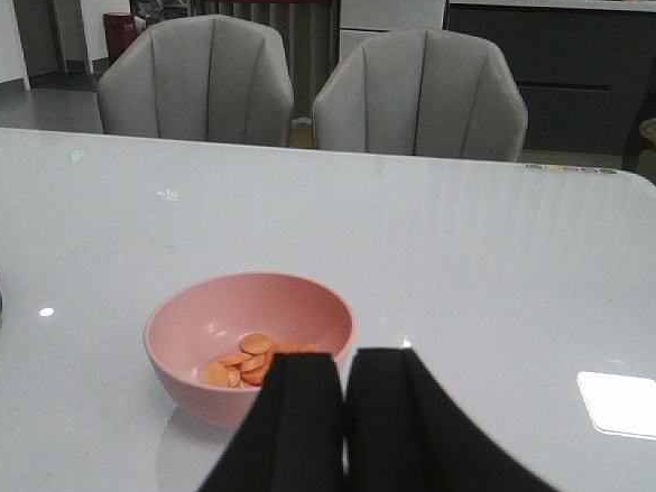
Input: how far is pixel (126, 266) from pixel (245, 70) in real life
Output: 90.8 centimetres
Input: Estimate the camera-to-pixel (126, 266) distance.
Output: 54.7 centimetres
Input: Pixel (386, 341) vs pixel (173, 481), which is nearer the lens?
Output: pixel (173, 481)
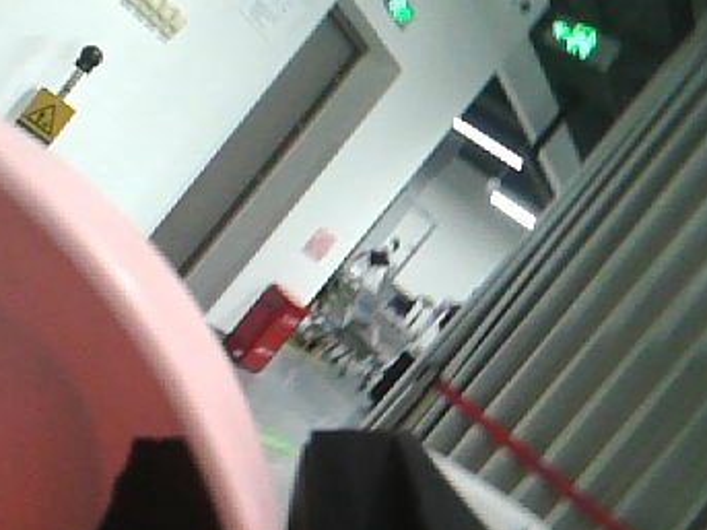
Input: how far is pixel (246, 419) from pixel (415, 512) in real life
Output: 2.2 centimetres
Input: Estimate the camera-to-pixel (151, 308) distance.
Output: 10.3 centimetres
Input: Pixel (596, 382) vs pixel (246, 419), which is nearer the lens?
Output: pixel (246, 419)
